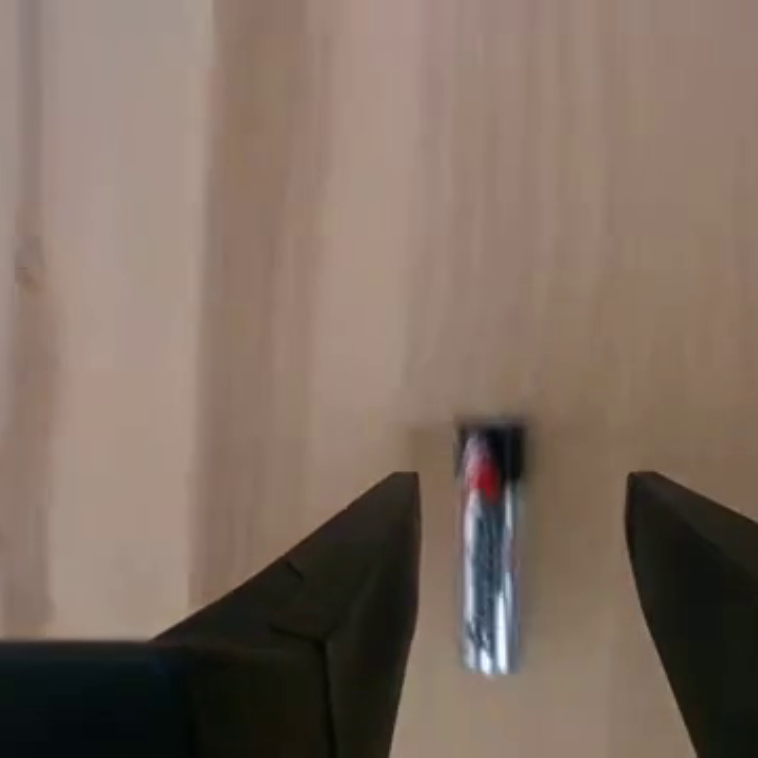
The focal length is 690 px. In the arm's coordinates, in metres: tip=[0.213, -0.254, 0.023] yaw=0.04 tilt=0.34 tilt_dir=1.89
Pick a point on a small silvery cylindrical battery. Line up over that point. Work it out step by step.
Small silvery cylindrical battery: pixel (487, 441)
Where the gripper would land: (522, 475)
Offset right in the image ≈ -0.007 m
Offset up in the image ≈ 0.007 m
Image right, in the arm's axes = (cos(yaw), sin(yaw)) = (cos(0.04), sin(0.04)) = (0.999, 0.040)
Image up, in the arm's axes = (-sin(yaw), cos(yaw)) = (-0.040, 0.999)
Move = offset right × image right + offset up × image up = -0.007 × (0.999, 0.040) + 0.007 × (-0.040, 0.999) = (-0.007, 0.007) m
Target = tip + move = (0.213, -0.254) + (-0.007, 0.007) = (0.206, -0.247) m
Distance to move = √((-0.007)² + 0.007²) = 0.010 m
Lined up before the move (within 0.02 m)? 0.010 < 0.02, so yes
